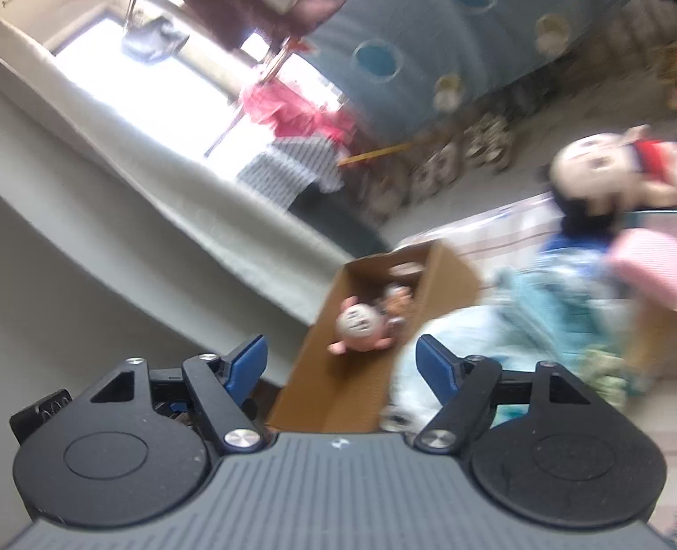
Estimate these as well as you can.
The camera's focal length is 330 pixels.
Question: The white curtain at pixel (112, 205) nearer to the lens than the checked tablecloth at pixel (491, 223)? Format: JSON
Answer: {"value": false}

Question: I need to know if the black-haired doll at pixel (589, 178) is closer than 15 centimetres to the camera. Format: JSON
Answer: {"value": false}

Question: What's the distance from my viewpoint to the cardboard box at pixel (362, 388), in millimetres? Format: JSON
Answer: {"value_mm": 647}

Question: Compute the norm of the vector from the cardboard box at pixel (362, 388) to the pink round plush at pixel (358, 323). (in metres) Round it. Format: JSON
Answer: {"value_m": 0.13}

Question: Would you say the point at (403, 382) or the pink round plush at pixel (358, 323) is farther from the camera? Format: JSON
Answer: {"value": "pink round plush at pixel (358, 323)"}

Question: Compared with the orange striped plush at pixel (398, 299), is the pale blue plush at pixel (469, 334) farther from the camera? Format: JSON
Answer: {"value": false}

